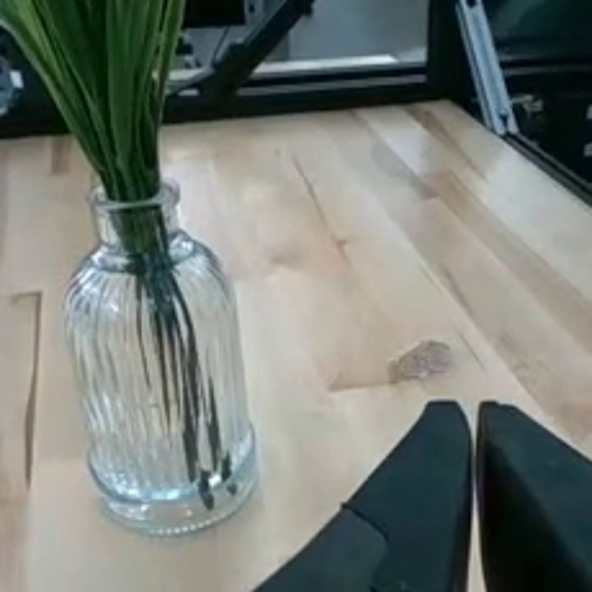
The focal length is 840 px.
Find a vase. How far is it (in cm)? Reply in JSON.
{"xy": [150, 312], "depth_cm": 27.9}
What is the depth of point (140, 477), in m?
0.308
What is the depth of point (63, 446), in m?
0.362
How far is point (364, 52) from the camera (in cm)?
87.1
